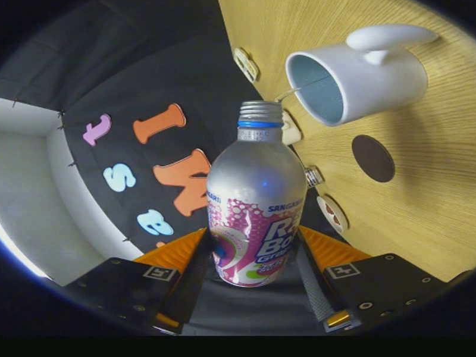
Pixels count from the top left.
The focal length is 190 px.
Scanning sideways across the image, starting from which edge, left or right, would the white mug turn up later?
Left
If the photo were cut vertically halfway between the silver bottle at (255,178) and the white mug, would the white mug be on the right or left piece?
Right
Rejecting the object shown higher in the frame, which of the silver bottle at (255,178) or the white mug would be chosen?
The silver bottle
